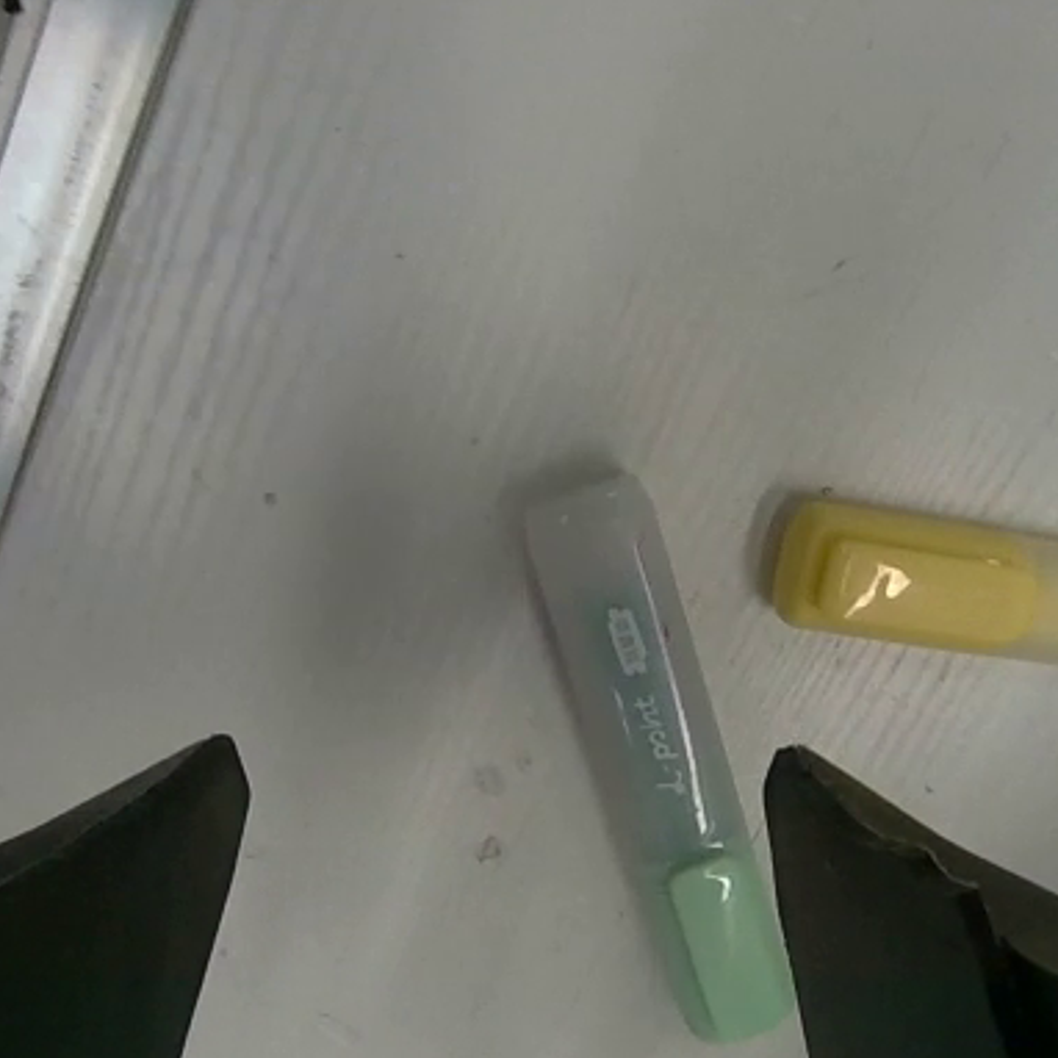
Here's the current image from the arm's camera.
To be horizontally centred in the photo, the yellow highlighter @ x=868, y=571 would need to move left.
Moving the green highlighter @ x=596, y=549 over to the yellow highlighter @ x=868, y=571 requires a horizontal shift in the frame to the right.
